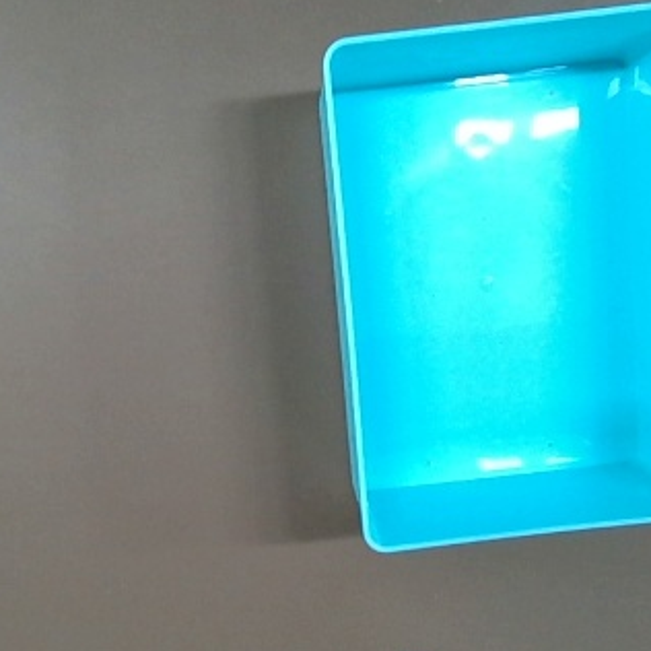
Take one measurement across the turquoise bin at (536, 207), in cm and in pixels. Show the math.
Physical span ≈ 32.1 cm
Endpoints: (519, 18), (566, 529)
Apparent span = sqrt((566 - 519)^2 + (529 - 18)^2) = 513 px
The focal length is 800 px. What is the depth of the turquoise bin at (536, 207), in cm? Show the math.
Depth = focal length * physical span / apparent span = 800 * 32.1 / 513 = 50.1 cm
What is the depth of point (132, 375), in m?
0.602
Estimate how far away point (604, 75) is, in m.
0.565
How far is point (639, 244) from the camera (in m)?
0.573
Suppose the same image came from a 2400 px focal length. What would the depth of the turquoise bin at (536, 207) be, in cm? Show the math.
Depth = focal length * physical span / apparent span = 2400 * 32.1 / 513 = 150.2 cm
